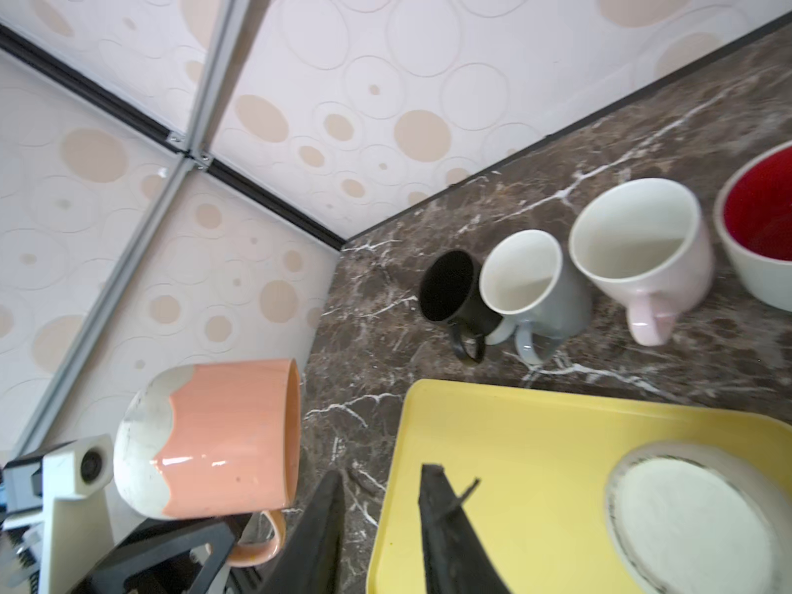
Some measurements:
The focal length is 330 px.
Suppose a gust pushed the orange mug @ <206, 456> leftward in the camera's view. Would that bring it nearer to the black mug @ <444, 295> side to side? no
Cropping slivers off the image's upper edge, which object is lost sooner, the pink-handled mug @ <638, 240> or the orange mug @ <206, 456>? the pink-handled mug
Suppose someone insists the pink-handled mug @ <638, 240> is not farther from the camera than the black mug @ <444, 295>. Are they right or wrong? right
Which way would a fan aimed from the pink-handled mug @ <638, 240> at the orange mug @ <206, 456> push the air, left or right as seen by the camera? left
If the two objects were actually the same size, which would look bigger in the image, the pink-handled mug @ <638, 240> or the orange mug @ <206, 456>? the orange mug
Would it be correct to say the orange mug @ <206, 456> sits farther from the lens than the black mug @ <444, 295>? no
